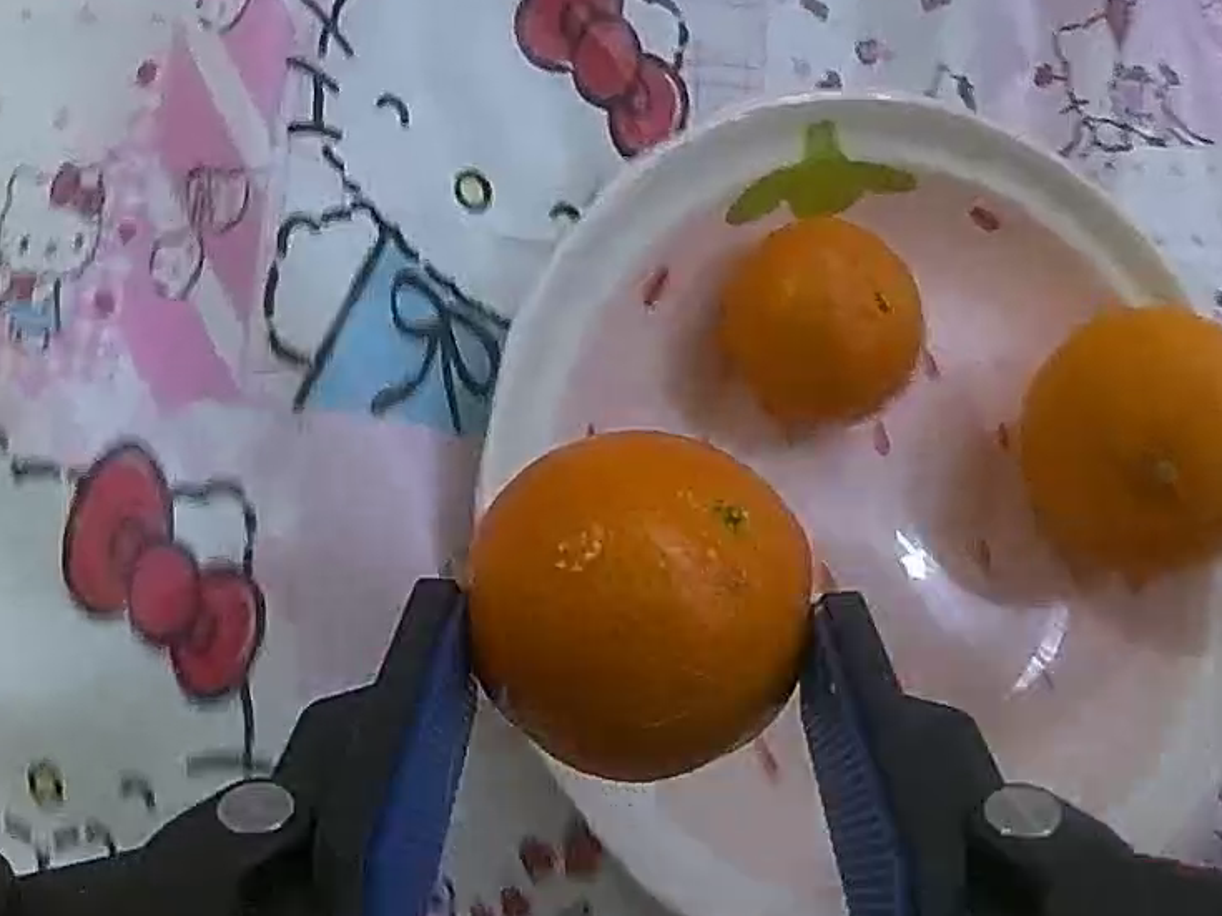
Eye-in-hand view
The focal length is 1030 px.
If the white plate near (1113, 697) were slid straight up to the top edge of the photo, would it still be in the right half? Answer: Yes.
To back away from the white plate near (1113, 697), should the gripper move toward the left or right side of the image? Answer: Left.
